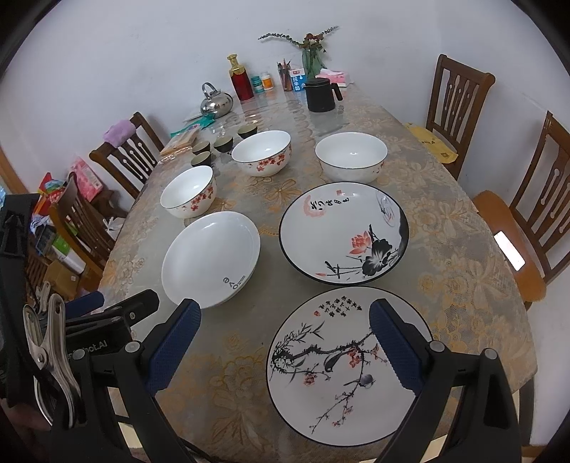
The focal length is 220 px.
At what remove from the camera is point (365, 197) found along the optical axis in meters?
0.329

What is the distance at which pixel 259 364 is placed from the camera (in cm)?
23.3

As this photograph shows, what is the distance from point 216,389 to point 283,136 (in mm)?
468

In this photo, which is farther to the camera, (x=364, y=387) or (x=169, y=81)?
(x=169, y=81)

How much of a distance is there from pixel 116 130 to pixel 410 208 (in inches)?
49.92

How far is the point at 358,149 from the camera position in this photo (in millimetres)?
382

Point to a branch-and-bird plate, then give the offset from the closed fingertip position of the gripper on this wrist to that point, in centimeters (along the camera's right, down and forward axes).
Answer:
[341, 370], offset (5.9, 10.6, 7.2)

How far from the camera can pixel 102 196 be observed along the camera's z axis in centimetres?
129.5

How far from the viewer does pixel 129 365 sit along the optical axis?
54mm

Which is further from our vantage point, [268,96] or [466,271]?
[268,96]

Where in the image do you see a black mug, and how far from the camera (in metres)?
[320,94], 0.571 metres

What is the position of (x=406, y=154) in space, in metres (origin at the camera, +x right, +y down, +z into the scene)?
(0.266, -0.187, 0.406)

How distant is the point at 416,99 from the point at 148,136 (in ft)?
5.338

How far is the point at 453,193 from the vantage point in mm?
315

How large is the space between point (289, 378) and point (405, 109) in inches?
56.97

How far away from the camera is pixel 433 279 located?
0.242 meters

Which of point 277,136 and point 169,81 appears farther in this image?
point 169,81

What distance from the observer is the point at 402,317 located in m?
0.203

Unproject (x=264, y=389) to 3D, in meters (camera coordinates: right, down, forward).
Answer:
(-0.025, 0.176, 0.213)
